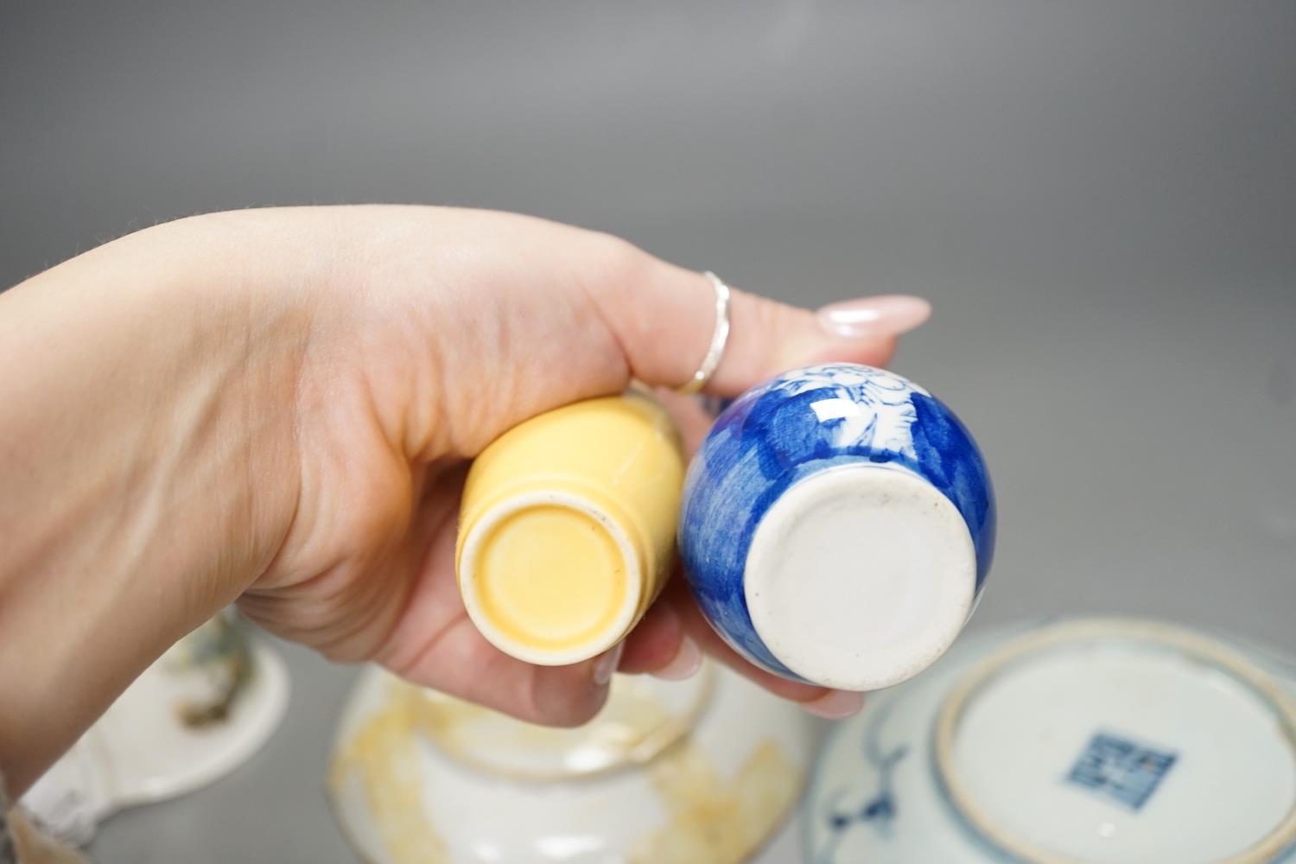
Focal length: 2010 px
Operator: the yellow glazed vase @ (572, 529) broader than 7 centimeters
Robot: No.
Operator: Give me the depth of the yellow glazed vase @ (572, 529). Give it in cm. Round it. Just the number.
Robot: 31
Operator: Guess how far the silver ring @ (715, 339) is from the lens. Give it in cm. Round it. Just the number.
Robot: 38
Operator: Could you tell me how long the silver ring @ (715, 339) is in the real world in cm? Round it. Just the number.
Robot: 2
